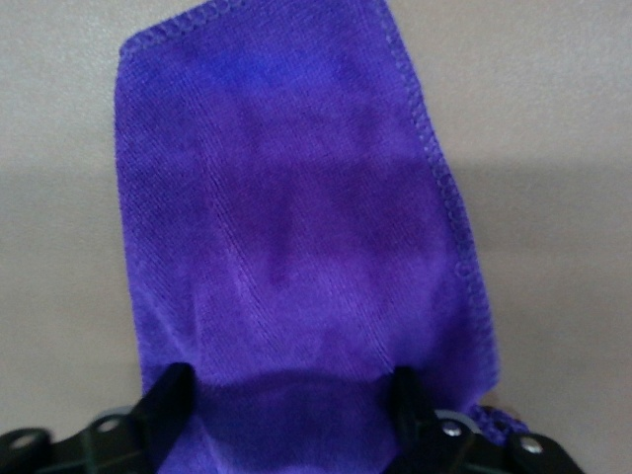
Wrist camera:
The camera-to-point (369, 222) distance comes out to 12.4cm.
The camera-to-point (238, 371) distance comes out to 12.7cm.
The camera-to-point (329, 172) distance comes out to 12.0cm.
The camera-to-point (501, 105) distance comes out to 11.8cm.
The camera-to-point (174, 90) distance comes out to 11.5cm.
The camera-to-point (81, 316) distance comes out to 14.0cm.
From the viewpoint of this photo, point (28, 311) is 14.0cm away.
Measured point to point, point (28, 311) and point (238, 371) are 8.3cm apart.
